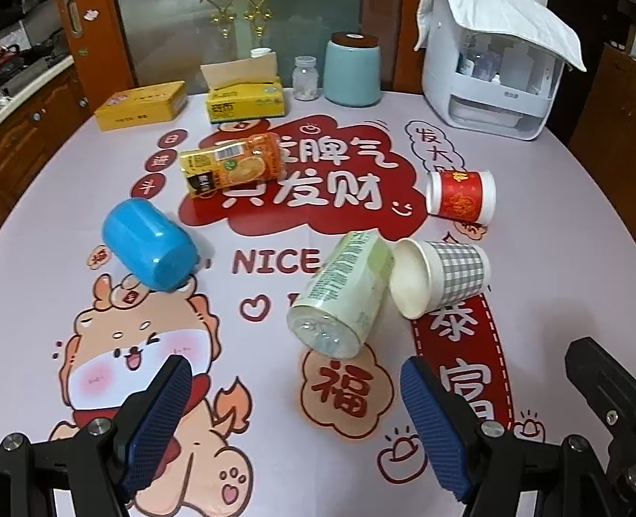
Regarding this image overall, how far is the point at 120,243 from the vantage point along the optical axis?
0.289 meters

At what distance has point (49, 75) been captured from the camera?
102.7 centimetres

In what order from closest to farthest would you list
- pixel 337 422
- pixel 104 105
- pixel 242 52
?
pixel 337 422, pixel 104 105, pixel 242 52

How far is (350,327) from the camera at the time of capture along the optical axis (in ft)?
0.767

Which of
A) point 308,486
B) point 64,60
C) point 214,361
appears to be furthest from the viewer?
point 64,60

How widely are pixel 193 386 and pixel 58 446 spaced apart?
0.211 meters

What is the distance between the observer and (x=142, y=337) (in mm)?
279

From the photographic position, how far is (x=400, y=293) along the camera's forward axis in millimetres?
311

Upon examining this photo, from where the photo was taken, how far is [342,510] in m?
0.197

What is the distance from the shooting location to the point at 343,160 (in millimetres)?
463

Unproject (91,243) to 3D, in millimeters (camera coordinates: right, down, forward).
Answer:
(-288, -23, 351)

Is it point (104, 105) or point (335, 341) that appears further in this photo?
point (104, 105)

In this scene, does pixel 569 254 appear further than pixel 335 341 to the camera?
Yes

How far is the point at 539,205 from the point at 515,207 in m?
0.064

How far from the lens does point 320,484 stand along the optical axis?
0.210 meters

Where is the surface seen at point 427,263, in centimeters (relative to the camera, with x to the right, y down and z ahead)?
(9.0, 0.3, 25.9)

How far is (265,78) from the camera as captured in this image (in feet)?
1.702

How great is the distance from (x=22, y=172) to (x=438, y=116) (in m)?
1.569

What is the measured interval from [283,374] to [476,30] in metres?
0.528

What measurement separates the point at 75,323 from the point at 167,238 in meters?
0.147

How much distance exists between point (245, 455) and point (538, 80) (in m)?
0.731

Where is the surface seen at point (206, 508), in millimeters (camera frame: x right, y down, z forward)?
(-82, 192, 189)

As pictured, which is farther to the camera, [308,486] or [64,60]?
[64,60]
